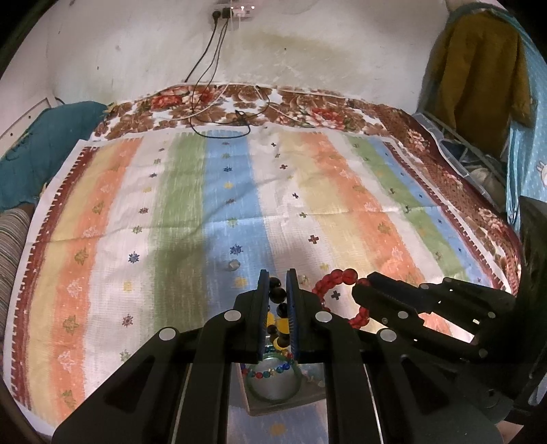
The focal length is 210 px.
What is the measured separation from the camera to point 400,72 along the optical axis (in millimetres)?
787

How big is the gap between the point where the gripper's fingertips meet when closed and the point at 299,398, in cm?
21.1

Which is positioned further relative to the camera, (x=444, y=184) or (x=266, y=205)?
(x=444, y=184)

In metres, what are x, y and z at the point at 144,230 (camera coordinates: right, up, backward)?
(-0.250, -0.009, -0.339)

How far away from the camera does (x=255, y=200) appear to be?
0.430m

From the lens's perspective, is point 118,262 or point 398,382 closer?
point 398,382

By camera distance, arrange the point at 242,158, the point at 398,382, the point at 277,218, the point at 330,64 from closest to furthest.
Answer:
the point at 398,382
the point at 277,218
the point at 242,158
the point at 330,64

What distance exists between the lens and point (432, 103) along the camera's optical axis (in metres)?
0.841

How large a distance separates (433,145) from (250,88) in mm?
1000

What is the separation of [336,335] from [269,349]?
221 millimetres

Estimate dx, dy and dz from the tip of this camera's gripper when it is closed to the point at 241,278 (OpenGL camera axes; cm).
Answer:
(-5.6, -4.9, -19.0)

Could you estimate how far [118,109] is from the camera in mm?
600

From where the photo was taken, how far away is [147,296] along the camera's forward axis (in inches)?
10.36

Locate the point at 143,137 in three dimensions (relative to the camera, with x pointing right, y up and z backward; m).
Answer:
(-0.438, 0.289, -0.542)

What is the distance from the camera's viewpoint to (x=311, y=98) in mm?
821

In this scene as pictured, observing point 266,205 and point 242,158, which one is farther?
point 242,158

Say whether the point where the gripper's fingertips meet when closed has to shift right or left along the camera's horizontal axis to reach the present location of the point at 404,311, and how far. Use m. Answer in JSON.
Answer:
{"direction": "right", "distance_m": 0.080}

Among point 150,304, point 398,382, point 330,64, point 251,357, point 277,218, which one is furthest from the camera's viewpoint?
point 330,64

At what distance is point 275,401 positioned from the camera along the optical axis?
0.659ft

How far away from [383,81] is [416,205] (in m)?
0.798

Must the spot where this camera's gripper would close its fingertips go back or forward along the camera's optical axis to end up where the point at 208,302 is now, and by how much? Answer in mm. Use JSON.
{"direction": "forward", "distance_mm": 153}

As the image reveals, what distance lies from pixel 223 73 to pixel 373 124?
720 millimetres

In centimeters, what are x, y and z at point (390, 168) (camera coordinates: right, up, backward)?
(40.4, 20.2, -65.3)

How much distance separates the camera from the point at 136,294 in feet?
0.852

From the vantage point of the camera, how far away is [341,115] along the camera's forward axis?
80.8 cm

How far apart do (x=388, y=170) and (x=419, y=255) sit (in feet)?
1.152

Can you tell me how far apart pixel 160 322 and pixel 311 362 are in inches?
10.52
